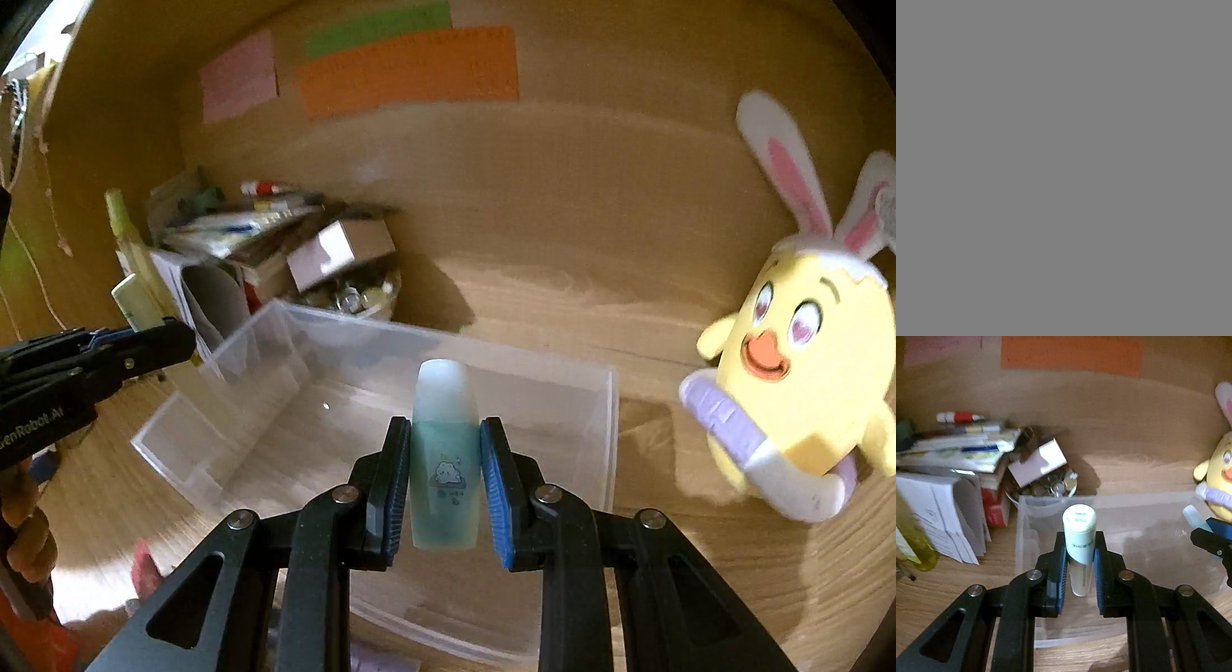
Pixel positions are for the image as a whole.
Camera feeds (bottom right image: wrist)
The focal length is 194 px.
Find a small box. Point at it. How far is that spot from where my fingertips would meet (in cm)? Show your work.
Where the fingertips would meet: pixel (1080, 539), depth: about 13.1 cm
Small box: pixel (1039, 463), depth: about 24.7 cm
Ahead = object depth - fingertip depth = 24.7 - 13.1 = 11.6 cm
Right of the fingertips: about -5.4 cm
Down from the fingertips: about -6.8 cm
Straight-line distance = sqrt(ahead^2 + right^2 + down^2) = sqrt(11.6^2 + (-5.4)^2 + (-6.8)^2) = 14.5 cm
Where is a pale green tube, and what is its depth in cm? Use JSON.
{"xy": [1080, 538], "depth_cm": 8.6}
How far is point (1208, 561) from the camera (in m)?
0.25
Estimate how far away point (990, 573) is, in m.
0.22
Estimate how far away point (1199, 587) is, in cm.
21.5
